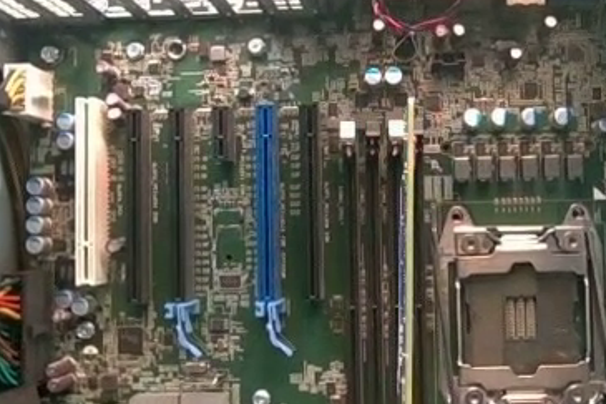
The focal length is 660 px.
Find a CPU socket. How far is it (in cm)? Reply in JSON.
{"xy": [523, 336], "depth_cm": 29.9}
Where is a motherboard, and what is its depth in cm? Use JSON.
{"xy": [321, 233], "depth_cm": 30.3}
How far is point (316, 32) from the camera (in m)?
0.31
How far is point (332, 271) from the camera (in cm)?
30.5
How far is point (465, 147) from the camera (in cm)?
30.7
